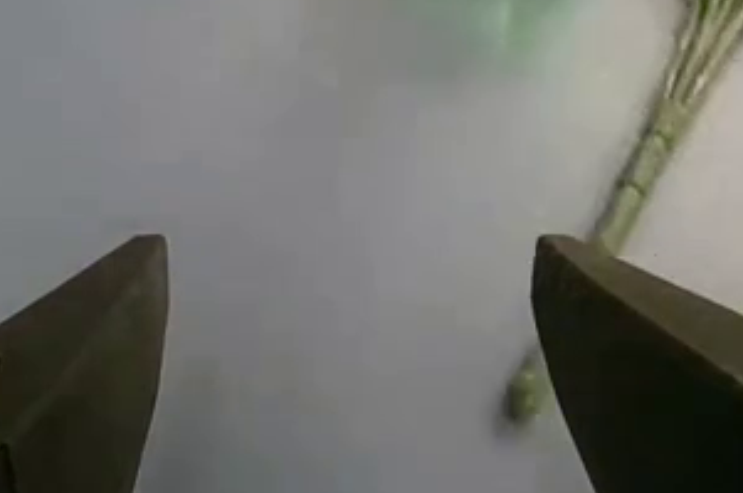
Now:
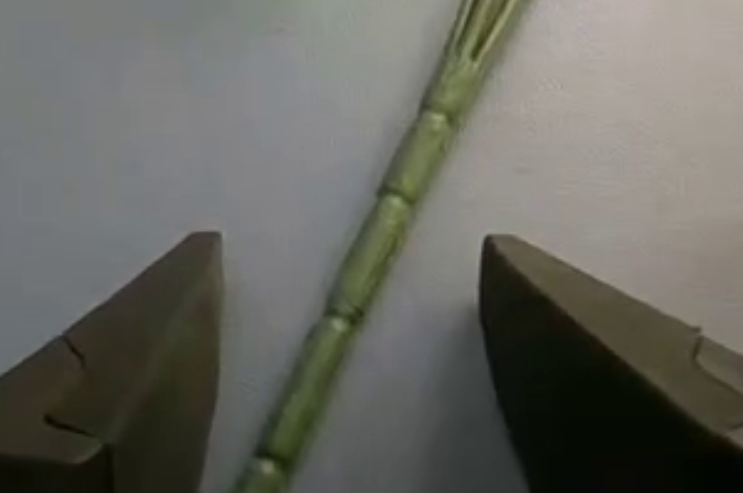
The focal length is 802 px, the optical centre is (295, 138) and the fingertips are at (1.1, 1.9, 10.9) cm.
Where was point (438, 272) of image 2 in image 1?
[657, 250]
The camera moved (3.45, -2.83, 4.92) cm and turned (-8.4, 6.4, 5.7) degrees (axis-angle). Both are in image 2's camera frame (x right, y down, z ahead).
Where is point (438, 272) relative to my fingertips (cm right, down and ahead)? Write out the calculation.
In image 1: (657, 250)
Lens distortion: small
With the camera's turn undone = (657, 250) rotated by (8.4, -6.4, -5.7) degrees = (555, 99)
Disparity in y = 99 - 272 = -173 px
Pixels from centre = 99 - 138 = -39 px
Depth = (focal length * move down - pixels from centre * move ahead) / disparity = (802 * (-2.83) - (-39) * 4.92) / (-173) = (-2269.66 - (-191.88)) / (-173) = -2077.78 / (-173) = 12.0 cm
Right of the camera = (x - centre x) * depth / focal length = (438 - 295) * 12.0 / 802 = 2.1 cm
Down from the camera = (y - centre y) * depth / focal length = (272 - 138) * 12.0 / 802 = 2.0 cm
Offset = (right, down, depth) - fingertips = (2.1, 2.0, 12.0) - (1.1, 1.9, 10.9) = (1.0, 0.1, 1.1) cm
Between the fingers? maybe
